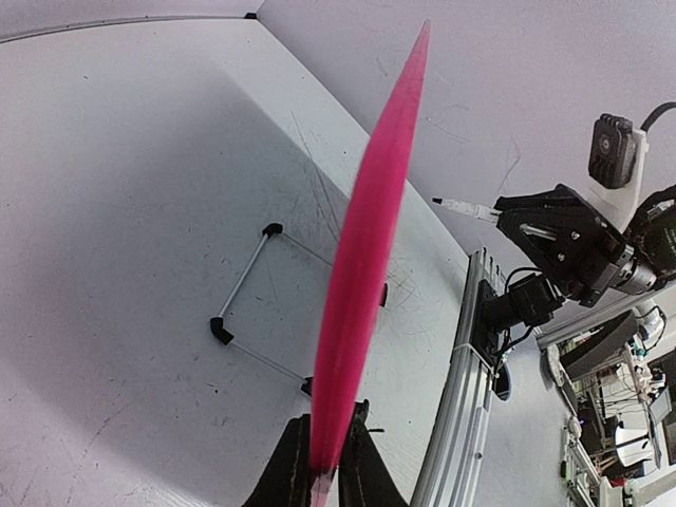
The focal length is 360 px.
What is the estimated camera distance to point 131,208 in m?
0.292

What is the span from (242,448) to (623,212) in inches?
14.33

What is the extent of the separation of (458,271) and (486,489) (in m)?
0.407

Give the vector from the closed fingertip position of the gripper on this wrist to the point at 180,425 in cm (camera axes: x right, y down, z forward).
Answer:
(-11.2, 8.2, 13.9)

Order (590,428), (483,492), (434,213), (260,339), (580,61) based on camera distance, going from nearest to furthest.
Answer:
(260,339)
(483,492)
(580,61)
(434,213)
(590,428)

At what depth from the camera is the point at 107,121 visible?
0.312 m

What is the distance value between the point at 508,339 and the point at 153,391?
2.010ft

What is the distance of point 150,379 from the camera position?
0.236m

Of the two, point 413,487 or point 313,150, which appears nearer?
point 413,487

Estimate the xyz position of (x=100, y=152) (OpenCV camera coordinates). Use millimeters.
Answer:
(-221, -91, 293)

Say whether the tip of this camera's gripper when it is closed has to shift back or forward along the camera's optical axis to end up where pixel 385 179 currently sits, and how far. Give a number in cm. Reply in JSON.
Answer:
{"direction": "back", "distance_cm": 5.0}

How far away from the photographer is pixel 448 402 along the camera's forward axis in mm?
450

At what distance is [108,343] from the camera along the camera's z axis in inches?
8.92

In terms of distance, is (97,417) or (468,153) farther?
(468,153)

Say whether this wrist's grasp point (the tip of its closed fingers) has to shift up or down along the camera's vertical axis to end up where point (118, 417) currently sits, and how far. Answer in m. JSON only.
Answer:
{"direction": "down", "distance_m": 0.069}

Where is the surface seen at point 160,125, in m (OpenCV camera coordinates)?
(-0.190, -0.137, 0.359)

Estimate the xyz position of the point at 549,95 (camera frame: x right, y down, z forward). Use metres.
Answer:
(0.416, -0.285, 0.550)

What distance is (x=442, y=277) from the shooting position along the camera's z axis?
2.030 ft

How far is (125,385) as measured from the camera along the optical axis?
22.1cm

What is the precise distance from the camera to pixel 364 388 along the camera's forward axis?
0.374 metres

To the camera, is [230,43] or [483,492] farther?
[230,43]

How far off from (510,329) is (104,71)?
801 mm

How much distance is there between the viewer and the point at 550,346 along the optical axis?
2.589ft

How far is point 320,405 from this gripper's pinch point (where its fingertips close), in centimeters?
4.6

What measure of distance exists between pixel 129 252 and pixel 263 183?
197 mm

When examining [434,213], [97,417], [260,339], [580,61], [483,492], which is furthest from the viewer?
[434,213]
